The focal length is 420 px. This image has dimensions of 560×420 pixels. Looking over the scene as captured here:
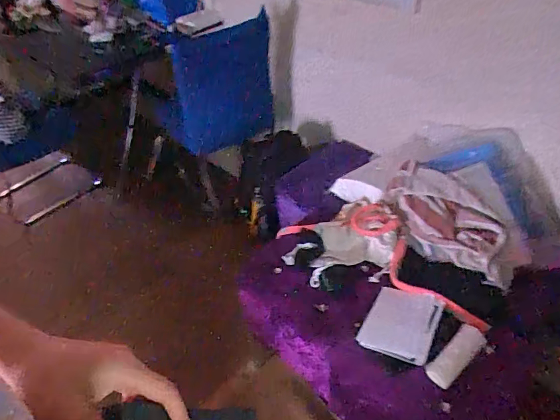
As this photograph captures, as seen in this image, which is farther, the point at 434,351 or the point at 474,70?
the point at 474,70

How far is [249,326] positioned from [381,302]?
42.1cm

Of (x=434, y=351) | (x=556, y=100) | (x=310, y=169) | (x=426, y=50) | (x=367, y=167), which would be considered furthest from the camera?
(x=310, y=169)

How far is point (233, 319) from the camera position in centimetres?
130.7

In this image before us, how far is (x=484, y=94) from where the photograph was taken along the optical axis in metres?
1.339

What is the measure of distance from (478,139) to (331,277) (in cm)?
60.0

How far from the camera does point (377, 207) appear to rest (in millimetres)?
1277

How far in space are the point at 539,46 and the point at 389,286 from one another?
80.7cm

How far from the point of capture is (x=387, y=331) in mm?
1051

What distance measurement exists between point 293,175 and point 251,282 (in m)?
0.521

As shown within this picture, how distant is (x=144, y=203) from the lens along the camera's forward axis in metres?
1.268

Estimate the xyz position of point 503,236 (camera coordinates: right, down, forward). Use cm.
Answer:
(61.1, 7.3, 113.5)

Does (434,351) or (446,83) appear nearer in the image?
(434,351)

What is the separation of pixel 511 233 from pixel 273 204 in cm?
86.7

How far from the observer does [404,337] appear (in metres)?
1.037

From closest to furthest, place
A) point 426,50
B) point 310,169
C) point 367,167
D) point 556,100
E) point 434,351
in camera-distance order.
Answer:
point 434,351, point 556,100, point 426,50, point 367,167, point 310,169

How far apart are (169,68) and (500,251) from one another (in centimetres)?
96.6

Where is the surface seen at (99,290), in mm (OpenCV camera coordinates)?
(-539, 240, 1239)

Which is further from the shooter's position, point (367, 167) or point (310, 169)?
point (310, 169)

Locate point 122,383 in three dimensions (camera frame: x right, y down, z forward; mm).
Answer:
(-118, 130, 311)

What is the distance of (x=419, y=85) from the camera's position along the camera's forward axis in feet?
4.609

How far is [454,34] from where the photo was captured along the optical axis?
1242mm

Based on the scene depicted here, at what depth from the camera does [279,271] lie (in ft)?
4.233
